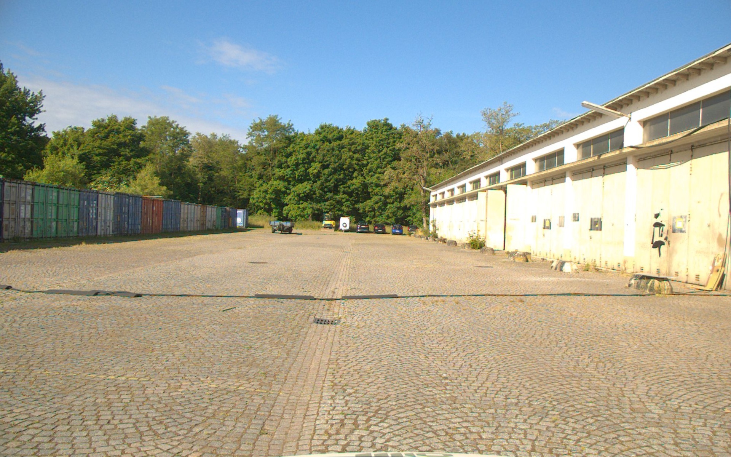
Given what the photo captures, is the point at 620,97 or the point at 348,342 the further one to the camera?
the point at 620,97

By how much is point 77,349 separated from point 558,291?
1059 cm

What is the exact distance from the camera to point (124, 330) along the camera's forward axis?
8.35 meters

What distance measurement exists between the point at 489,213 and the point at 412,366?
3198 cm

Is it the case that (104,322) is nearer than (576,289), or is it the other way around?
(104,322)

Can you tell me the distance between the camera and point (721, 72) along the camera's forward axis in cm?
1545

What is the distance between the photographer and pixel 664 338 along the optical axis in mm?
8470

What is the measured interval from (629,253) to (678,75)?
594 centimetres

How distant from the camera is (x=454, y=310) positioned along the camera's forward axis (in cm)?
1137

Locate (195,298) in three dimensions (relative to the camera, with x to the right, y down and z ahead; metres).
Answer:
(-3.43, 1.37, 12.01)

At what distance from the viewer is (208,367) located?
6.49 metres

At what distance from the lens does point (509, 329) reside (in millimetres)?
9169

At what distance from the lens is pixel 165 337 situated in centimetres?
796

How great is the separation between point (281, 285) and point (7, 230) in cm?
1685

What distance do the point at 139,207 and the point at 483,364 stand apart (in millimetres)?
39015

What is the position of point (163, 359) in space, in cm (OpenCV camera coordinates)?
(-229, 141, 676)

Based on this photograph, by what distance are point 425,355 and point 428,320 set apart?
283 cm

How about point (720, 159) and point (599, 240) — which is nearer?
point (720, 159)

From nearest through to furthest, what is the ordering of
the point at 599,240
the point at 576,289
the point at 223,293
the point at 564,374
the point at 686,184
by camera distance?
the point at 564,374
the point at 223,293
the point at 576,289
the point at 686,184
the point at 599,240

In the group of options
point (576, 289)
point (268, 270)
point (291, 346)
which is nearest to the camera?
point (291, 346)

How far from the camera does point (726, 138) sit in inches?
610

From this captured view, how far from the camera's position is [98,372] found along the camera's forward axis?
6.03 metres

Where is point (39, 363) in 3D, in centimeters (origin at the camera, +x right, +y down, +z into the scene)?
(-342, 136, 633)
